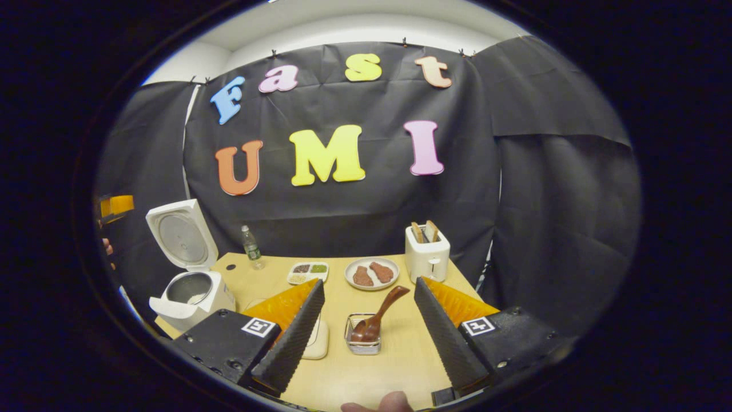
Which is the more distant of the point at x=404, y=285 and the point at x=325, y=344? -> The point at x=404, y=285.
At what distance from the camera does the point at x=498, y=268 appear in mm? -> 811 millimeters.
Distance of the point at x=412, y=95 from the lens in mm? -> 770 millimeters.
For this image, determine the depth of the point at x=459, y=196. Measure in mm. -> 855 millimeters.
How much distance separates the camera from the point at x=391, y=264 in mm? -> 677 millimeters.
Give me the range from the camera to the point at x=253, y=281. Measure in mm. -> 590 millimeters.
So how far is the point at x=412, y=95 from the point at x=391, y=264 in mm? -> 930 millimeters.
